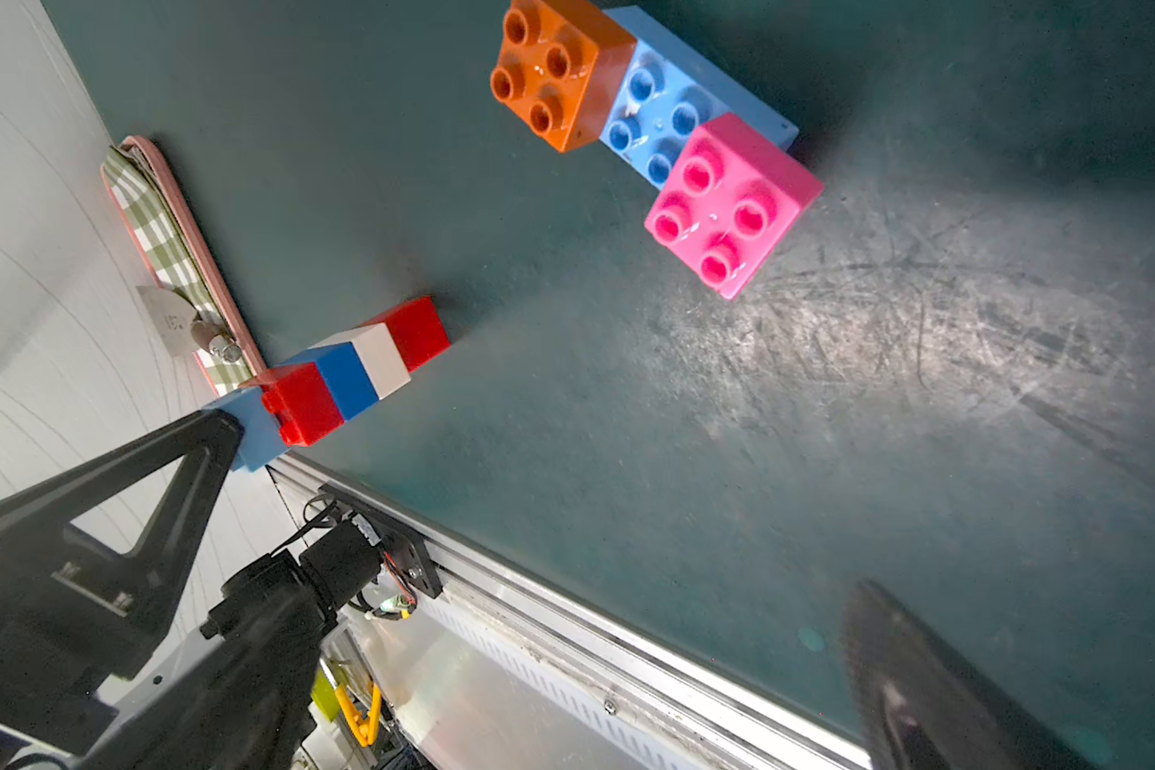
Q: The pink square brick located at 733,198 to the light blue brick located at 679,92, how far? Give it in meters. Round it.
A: 0.04
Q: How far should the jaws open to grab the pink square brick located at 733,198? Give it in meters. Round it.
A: 0.03
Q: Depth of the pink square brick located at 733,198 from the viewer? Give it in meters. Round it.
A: 0.14
